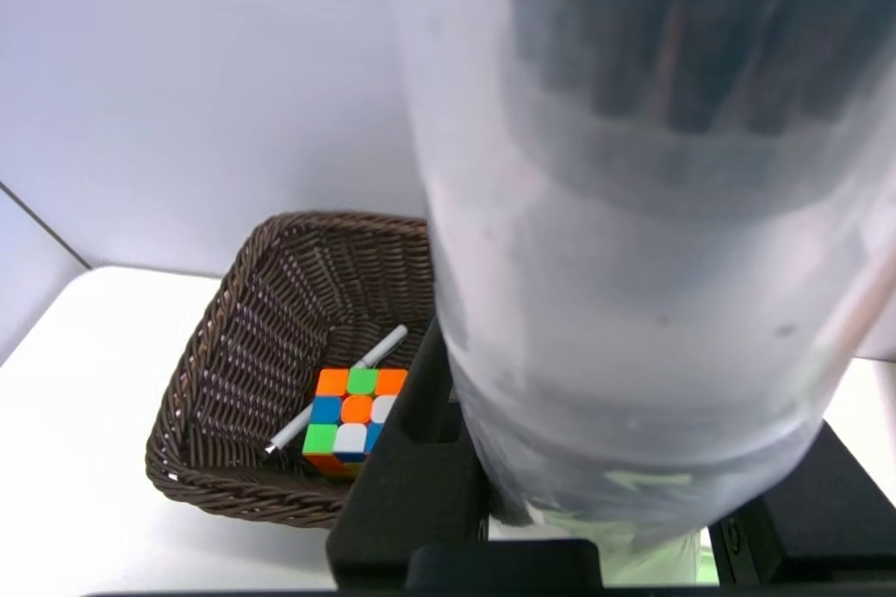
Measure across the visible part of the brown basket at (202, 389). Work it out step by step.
Actual span: about 20.1 cm
Edges: (221, 515), (367, 213)
Apparent span = sqrt((367 - 221)^2 + (515 - 213)^2) = 335 px
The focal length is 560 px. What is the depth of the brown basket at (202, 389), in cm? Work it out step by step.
Depth = focal length * actual span / apparent span = 560 * 20.1 / 335 = 33.6 cm
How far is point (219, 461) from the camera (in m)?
0.326
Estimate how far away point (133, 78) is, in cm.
33.8
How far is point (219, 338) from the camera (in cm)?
34.1
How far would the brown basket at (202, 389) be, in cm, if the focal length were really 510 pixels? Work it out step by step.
Depth = focal length * actual span / apparent span = 510 * 20.1 / 335 = 30.6 cm
